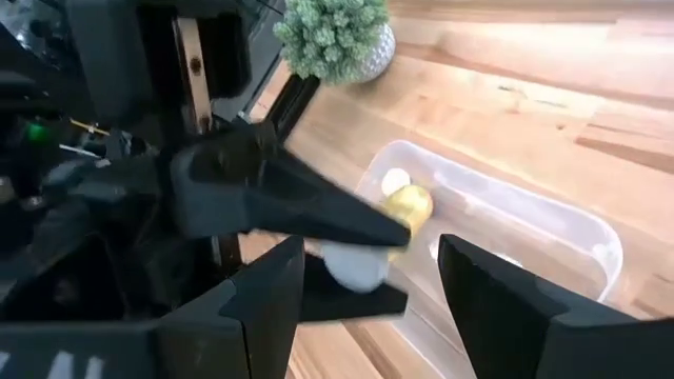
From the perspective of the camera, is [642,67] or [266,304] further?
[642,67]

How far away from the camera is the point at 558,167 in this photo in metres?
0.279

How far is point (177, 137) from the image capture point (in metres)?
0.138

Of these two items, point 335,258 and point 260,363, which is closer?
point 260,363

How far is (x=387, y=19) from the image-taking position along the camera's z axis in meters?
0.404

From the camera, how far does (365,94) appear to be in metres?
0.485

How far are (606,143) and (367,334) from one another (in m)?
0.269

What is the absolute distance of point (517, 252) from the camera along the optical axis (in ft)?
0.909

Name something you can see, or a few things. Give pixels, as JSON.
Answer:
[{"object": "orange bottle", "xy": [415, 206]}]

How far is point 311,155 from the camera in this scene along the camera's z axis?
51.9cm

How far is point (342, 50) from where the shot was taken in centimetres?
40.6

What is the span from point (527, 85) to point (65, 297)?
0.368 metres

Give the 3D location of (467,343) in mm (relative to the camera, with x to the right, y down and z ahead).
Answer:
(32, 40, 87)

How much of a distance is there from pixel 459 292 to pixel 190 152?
101 millimetres

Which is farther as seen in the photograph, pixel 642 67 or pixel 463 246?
pixel 642 67

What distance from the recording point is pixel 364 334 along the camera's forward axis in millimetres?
344

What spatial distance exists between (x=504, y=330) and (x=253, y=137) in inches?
4.71

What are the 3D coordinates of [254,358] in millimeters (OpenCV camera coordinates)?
(-17, 32, 63)
